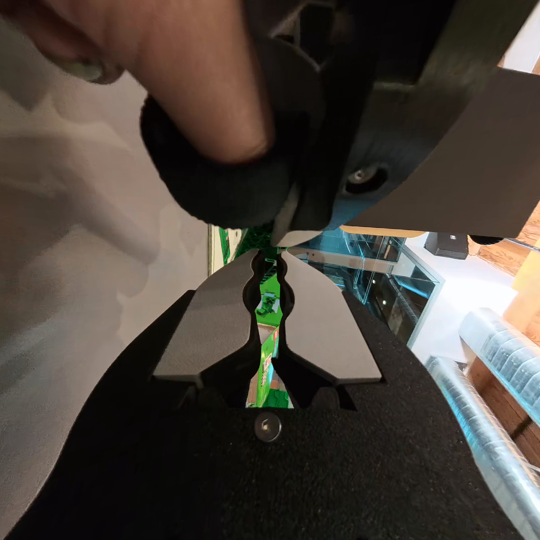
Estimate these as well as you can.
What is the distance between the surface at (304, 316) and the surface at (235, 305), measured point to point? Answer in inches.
about 1.0 in
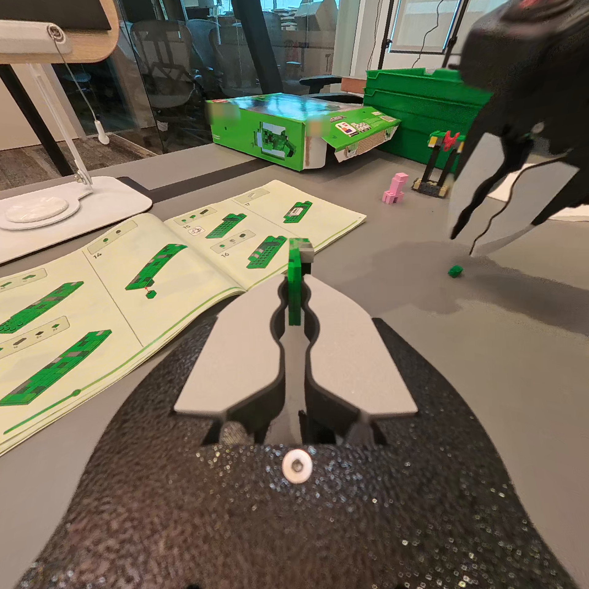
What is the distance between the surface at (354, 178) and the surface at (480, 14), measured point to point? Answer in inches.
about 164.8 in
